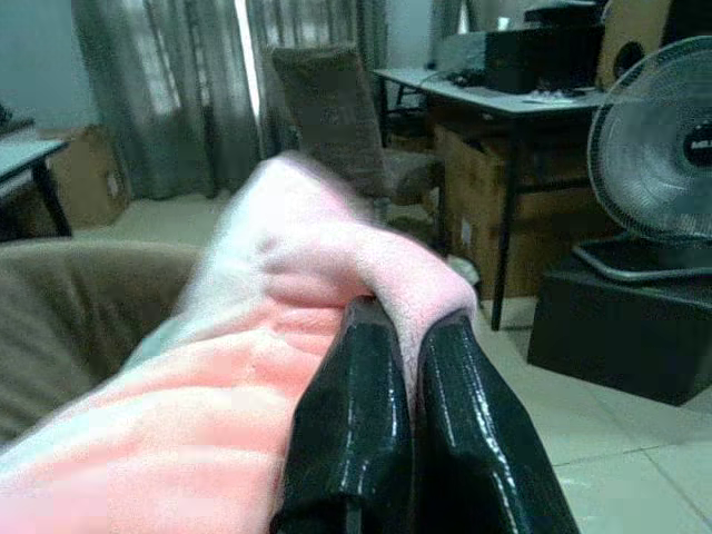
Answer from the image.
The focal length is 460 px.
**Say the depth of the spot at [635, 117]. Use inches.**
39.3 inches or so.

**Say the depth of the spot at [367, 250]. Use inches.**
4.0 inches or so.

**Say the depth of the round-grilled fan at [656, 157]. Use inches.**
39.9 inches or so.

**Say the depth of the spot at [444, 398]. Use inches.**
2.5 inches or so.

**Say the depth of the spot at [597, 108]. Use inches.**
41.9 inches or so.

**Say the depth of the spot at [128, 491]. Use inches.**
3.0 inches or so.

